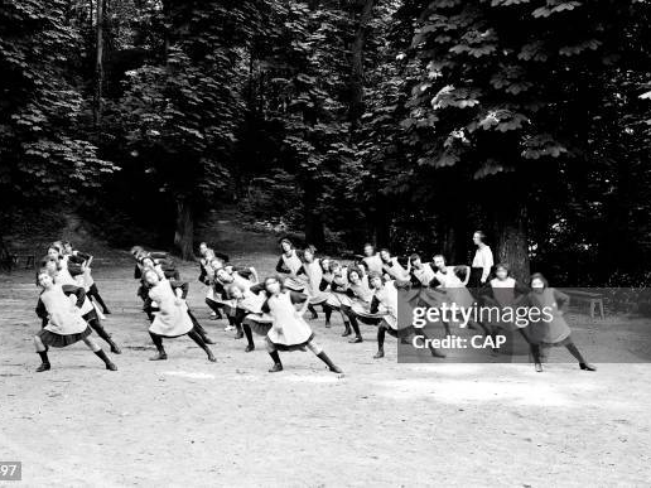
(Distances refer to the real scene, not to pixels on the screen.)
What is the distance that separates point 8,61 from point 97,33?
12.6m

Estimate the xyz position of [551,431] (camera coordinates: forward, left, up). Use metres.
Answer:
(6.78, -2.50, -2.08)

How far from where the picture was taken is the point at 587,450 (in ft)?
20.3

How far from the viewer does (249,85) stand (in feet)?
124

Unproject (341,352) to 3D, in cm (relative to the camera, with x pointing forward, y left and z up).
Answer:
(1158, -30, -204)

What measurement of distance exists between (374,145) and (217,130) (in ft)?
22.5

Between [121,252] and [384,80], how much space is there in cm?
1449

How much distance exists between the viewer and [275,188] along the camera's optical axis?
33699 millimetres

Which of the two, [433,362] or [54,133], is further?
[54,133]

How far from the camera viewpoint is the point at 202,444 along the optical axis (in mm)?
6318

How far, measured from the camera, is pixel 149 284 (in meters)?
10.6

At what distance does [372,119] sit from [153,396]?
1765 cm

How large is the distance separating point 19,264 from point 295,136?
12.6m

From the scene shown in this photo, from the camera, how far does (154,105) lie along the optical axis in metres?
24.9

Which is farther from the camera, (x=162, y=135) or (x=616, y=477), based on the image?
(x=162, y=135)

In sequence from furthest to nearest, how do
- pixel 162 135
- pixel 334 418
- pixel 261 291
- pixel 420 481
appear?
pixel 162 135, pixel 261 291, pixel 334 418, pixel 420 481

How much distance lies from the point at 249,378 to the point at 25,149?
1498 centimetres

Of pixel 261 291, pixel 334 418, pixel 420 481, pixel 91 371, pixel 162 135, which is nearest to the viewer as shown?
pixel 420 481

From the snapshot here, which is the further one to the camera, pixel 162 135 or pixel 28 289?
pixel 162 135

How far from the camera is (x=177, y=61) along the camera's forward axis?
24915 mm

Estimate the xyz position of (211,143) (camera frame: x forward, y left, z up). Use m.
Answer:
(25.85, 4.80, 4.24)

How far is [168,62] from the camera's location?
25.1 m

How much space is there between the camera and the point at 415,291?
455 inches
